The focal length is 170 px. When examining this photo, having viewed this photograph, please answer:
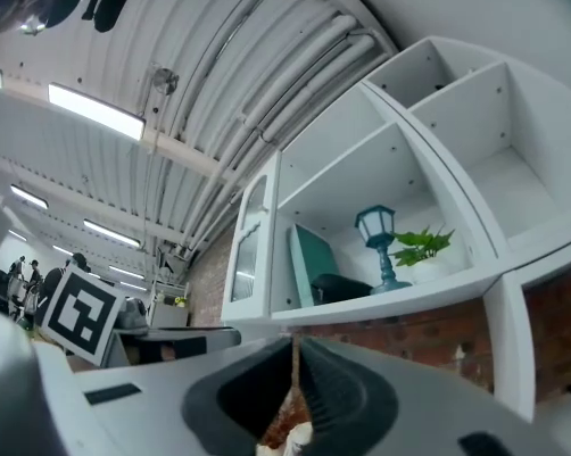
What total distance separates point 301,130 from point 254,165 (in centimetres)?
51.4

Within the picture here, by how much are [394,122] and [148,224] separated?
3648 millimetres

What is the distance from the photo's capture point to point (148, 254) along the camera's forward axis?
3.65m

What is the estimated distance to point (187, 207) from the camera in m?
2.53

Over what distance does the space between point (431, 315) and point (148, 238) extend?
4385 mm

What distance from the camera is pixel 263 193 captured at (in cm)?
69.7

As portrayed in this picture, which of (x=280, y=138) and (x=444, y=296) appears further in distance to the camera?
(x=280, y=138)

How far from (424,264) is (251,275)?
419mm

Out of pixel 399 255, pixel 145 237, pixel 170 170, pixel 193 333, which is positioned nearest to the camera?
pixel 193 333

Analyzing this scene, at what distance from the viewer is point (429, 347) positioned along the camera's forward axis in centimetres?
28.3

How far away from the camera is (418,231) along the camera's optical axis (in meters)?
0.38

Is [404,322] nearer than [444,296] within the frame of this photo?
No

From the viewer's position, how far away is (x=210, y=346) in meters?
0.13

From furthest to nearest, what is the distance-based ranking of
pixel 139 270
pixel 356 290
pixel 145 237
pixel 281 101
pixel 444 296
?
pixel 139 270
pixel 145 237
pixel 281 101
pixel 356 290
pixel 444 296

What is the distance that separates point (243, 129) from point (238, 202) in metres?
0.90

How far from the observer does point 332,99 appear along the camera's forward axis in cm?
100.5

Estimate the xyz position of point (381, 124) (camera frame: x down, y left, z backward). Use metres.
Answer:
(-0.385, -0.340, -0.533)

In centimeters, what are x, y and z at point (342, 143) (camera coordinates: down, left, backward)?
(-33.3, -21.9, -62.6)

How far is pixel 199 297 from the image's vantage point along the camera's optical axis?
82.49 inches

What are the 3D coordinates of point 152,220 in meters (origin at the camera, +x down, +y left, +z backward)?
(-0.199, 2.412, -2.734)

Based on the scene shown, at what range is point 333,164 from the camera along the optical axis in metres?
0.39

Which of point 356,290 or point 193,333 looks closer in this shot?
point 193,333

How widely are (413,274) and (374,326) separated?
1.021 feet
